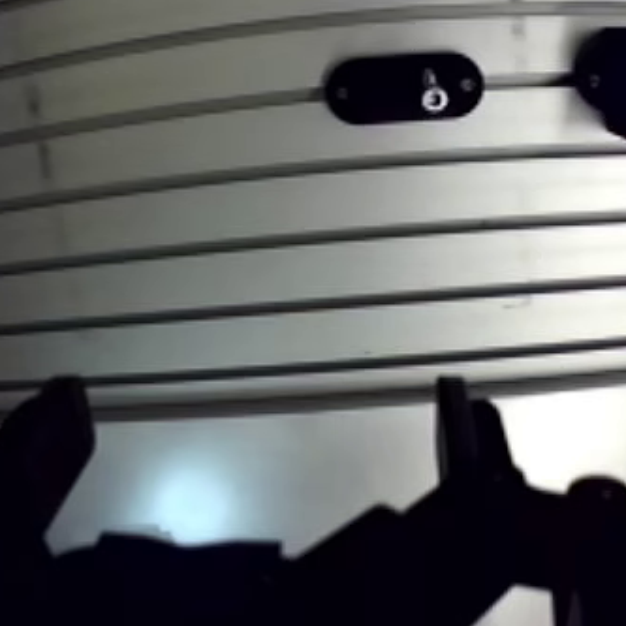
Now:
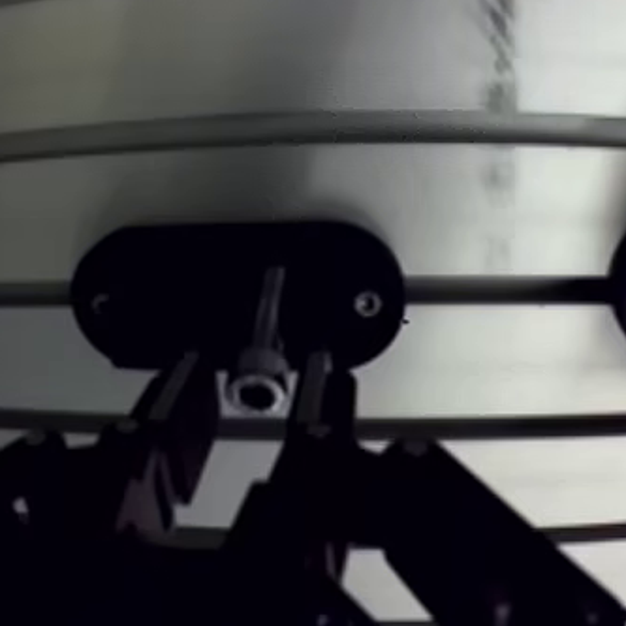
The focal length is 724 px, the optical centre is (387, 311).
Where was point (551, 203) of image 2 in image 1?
[542, 40]
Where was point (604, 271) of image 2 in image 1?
[571, 69]
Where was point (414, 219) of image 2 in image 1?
[483, 49]
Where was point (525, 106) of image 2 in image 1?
out of view
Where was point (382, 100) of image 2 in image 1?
out of view
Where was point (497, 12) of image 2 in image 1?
out of view
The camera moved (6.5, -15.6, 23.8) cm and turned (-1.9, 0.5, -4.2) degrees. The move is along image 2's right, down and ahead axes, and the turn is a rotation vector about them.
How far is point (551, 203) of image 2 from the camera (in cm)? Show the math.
Same point in image 1: (542, 40)
Lens distortion: too large to triangulate
Estimated depth ≈ 20.9 cm
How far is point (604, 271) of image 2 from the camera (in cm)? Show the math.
Same point in image 1: (571, 69)
Lens distortion: too large to triangulate
Estimated depth ≈ 21.7 cm
